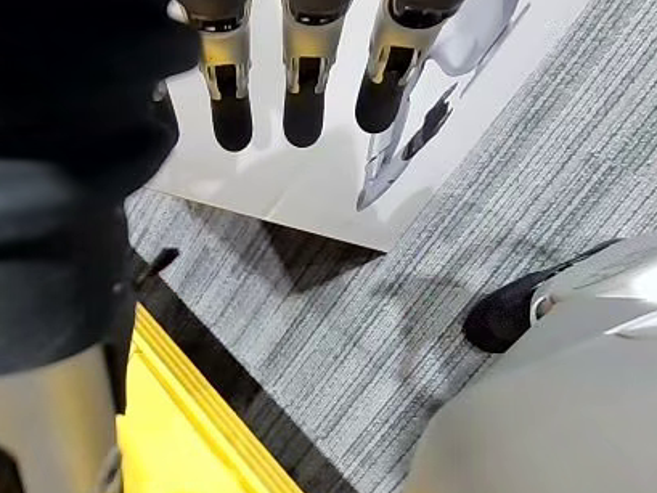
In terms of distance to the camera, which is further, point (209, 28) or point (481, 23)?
point (481, 23)

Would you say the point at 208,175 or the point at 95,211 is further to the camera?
the point at 208,175

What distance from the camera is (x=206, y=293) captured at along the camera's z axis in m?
0.710

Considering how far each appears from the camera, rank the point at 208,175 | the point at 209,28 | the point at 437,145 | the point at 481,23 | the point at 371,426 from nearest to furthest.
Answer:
the point at 209,28 → the point at 208,175 → the point at 481,23 → the point at 437,145 → the point at 371,426

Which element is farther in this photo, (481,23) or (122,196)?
(481,23)

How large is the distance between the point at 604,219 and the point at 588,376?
42.7 centimetres

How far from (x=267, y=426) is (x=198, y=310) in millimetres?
191

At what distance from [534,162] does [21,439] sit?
565 mm

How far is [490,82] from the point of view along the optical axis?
1.579 feet

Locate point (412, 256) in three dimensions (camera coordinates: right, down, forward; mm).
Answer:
(98, 11, 597)

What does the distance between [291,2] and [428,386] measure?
545 mm

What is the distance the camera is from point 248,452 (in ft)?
1.610

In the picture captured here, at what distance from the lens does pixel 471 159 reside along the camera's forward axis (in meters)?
0.570

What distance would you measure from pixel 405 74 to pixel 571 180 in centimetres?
46.0

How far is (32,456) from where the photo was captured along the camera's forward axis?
0.069 metres

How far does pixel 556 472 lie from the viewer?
14.0cm

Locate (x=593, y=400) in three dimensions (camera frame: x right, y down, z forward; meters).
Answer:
(0.080, 0.047, 0.160)

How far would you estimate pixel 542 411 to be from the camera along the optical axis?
6.30 inches

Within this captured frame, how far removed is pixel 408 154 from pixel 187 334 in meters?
0.453

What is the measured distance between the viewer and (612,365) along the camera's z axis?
0.586ft

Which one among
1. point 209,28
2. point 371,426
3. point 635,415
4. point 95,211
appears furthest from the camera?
point 371,426

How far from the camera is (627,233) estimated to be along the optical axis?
1.773 feet

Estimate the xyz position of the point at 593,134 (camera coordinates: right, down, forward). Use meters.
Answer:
(0.274, -0.119, 0.534)
